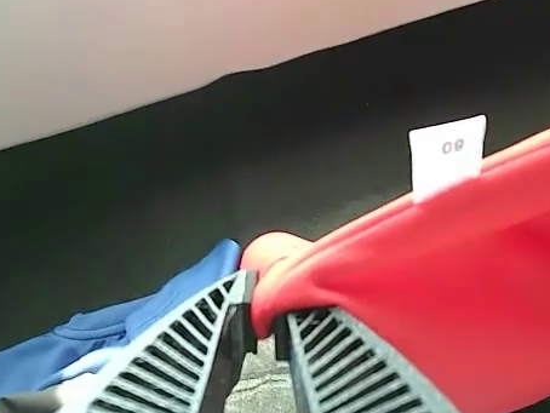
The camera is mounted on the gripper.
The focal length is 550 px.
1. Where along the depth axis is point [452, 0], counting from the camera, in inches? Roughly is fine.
18 inches
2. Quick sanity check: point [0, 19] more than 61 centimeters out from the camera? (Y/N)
N
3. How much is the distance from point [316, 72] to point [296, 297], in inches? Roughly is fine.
17 inches
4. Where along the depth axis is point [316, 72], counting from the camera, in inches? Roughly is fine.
20 inches
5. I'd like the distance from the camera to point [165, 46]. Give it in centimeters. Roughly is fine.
48 centimeters
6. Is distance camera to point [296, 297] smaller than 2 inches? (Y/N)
N
